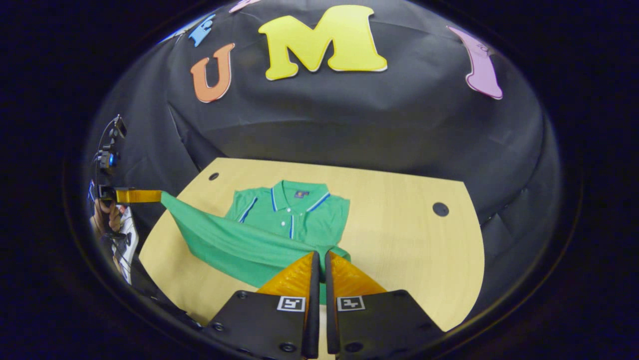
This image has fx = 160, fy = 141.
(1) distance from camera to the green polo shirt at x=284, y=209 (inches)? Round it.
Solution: 17
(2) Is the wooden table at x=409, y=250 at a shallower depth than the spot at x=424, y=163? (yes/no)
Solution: yes
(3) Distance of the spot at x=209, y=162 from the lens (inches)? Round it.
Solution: 32
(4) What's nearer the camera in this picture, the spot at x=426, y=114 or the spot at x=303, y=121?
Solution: spot at x=426, y=114
